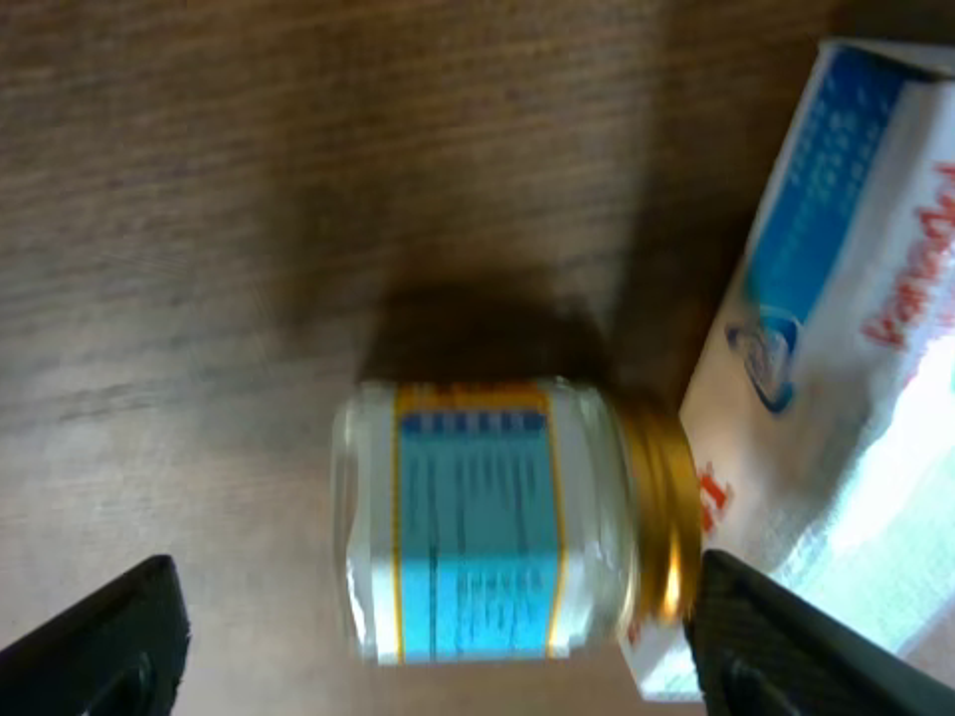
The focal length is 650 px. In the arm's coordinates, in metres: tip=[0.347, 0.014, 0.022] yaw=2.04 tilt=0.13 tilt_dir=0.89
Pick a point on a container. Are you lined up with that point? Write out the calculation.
Container: pixel (518, 534)
Where the gripper would land: (439, 588)
Gap right in the image ≈ 0.010 m
Gap up in the image ≈ 0.015 m
Image right, in the arm's axes = (cos(yaw), sin(yaw)) = (cos(2.04), sin(2.04)) = (-0.452, 0.892)
Image up, in the arm's axes = (-sin(yaw), cos(yaw)) = (-0.892, -0.452)
Move = gap right * image right + gap up * image up = 0.010 * (-0.452, 0.892) + 0.015 * (-0.892, -0.452) = (-0.018, 0.002) m
Goal = tip + move = (0.347, 0.014) + (-0.018, 0.002) = (0.329, 0.016) m
Length of the move = sqrt((-0.018)^2 + 0.002^2) = 0.018 m
Lined up (within 0.02 m)? 0.018 < 0.02, so yes
